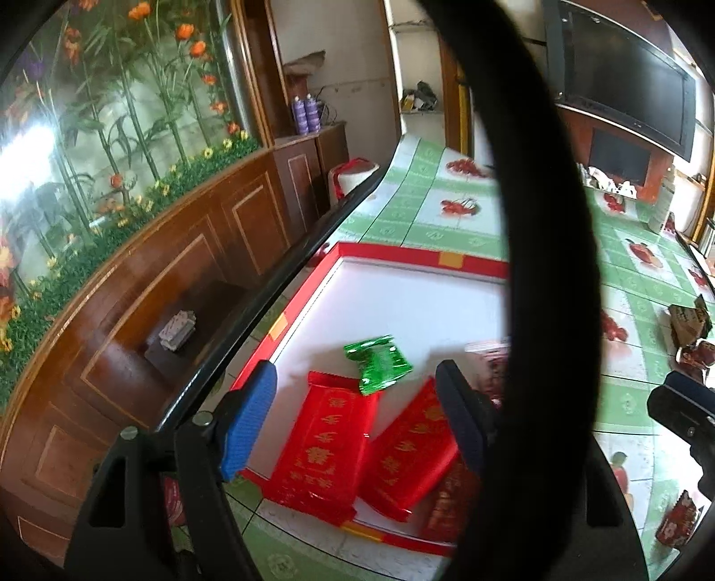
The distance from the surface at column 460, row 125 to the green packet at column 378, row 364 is 144.6 cm.
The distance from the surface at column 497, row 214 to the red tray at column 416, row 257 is 21.1 cm.
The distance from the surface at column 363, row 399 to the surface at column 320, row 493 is 7.7 cm.
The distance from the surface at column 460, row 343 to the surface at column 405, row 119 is 142.4 cm.
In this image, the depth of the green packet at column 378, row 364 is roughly 20.2 cm.
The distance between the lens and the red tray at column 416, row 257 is 29.8 cm.
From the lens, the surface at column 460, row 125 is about 116.4 cm away.
